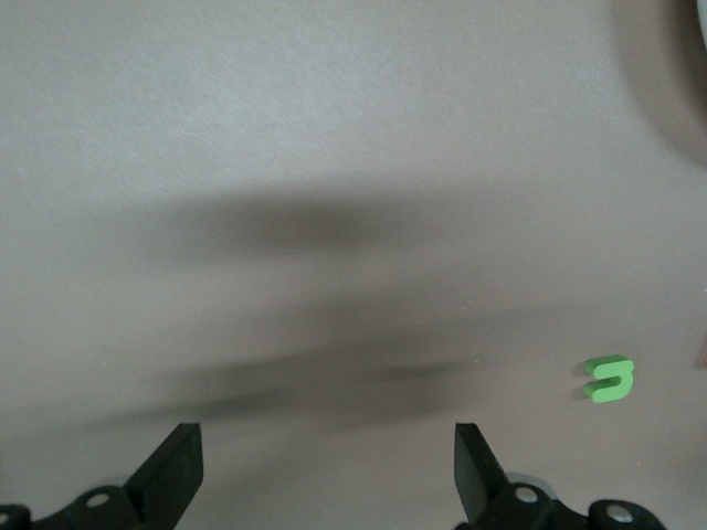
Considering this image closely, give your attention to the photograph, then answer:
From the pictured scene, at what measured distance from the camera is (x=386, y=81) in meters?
0.18

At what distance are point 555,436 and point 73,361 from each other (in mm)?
253

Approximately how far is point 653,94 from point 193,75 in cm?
21.0

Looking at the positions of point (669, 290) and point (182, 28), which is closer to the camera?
point (182, 28)

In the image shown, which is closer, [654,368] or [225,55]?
[225,55]

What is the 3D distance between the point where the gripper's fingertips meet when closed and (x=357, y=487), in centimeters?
8.8

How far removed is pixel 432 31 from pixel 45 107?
161 millimetres

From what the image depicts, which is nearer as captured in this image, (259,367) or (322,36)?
(322,36)

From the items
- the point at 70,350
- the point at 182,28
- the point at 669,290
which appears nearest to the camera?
the point at 182,28

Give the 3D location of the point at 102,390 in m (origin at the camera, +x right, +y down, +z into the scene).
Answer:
(-0.119, 0.056, 0.198)

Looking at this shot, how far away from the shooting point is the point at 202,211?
0.19 m

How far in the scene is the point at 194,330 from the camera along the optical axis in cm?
19.8

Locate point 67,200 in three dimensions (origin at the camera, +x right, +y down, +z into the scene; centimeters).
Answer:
(-12.1, -2.9, 17.7)

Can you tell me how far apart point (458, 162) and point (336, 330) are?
0.10 metres

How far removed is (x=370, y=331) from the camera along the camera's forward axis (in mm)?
211

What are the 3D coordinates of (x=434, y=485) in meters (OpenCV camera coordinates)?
(0.043, 0.120, 0.238)

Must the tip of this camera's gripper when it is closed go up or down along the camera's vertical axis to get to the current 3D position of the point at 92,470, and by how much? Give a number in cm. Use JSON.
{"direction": "down", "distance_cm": 3.6}

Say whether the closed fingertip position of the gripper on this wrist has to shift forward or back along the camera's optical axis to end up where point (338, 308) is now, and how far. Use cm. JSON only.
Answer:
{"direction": "forward", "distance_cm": 4.1}

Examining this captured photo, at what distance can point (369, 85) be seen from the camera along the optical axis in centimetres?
18.4

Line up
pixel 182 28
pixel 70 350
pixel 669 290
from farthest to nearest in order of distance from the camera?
1. pixel 669 290
2. pixel 70 350
3. pixel 182 28

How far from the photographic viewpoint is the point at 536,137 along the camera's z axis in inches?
7.86

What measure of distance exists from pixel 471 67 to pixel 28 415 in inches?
10.07

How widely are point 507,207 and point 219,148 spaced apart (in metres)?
0.14

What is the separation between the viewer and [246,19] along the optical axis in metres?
0.17

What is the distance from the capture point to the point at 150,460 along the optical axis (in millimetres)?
122

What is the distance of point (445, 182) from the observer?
0.20 m

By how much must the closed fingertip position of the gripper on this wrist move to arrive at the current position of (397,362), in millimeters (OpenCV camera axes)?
(31, -15, 52)
